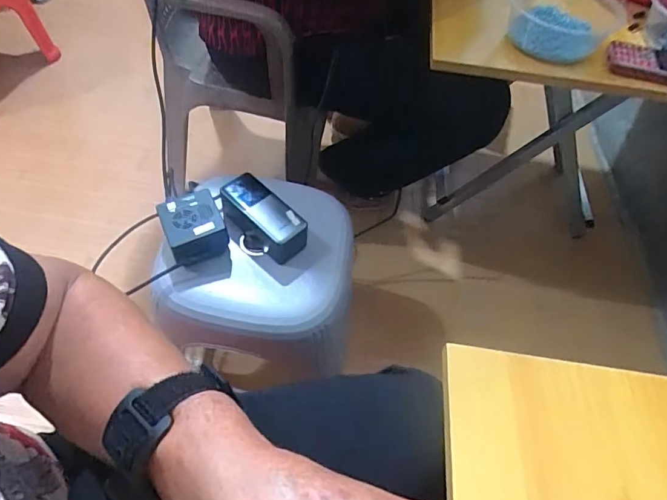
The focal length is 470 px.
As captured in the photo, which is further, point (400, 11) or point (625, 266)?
point (625, 266)

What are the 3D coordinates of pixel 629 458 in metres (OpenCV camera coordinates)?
(0.197, 0.138, 0.331)

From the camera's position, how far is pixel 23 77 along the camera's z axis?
1.336 metres

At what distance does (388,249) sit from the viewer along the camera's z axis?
1.038 m

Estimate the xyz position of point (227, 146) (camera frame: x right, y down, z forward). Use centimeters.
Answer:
(-28.6, -27.9, 123.5)

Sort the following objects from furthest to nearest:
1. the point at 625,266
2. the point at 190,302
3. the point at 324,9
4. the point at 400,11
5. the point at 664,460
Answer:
the point at 625,266, the point at 400,11, the point at 324,9, the point at 190,302, the point at 664,460

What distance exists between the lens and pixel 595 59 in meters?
0.608

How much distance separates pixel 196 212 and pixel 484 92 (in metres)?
0.459

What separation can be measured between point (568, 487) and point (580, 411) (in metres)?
0.054

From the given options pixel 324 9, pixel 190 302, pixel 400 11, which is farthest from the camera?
pixel 400 11

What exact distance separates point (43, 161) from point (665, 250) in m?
1.385

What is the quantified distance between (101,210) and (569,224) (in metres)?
1.105

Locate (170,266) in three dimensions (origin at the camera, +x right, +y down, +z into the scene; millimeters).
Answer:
(-206, 20, 587)

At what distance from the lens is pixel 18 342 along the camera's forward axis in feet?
0.781

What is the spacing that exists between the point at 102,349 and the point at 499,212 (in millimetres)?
1072

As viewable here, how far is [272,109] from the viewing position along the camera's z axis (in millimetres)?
791

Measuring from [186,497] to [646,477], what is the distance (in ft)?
0.974

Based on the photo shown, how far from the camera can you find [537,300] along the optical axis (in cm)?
96.9

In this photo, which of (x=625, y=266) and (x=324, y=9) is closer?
(x=324, y=9)

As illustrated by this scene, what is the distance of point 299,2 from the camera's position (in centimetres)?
68.4

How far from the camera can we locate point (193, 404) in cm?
21.9

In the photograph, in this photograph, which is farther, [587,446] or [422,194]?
[422,194]

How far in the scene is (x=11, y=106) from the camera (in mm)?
1244
